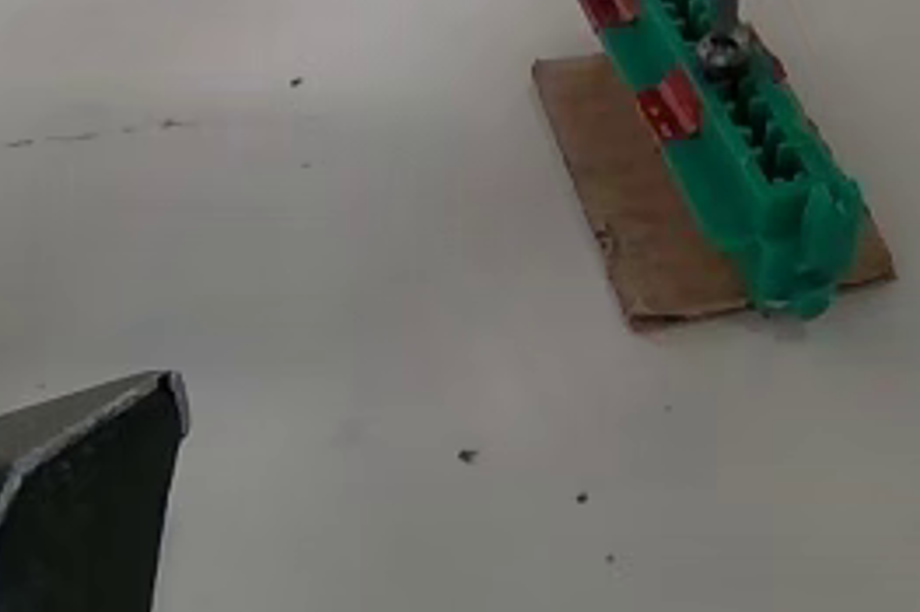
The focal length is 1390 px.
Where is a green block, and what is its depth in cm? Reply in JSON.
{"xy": [771, 197], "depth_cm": 13.0}
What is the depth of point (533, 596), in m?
0.116
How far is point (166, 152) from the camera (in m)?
0.154
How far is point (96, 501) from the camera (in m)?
0.083
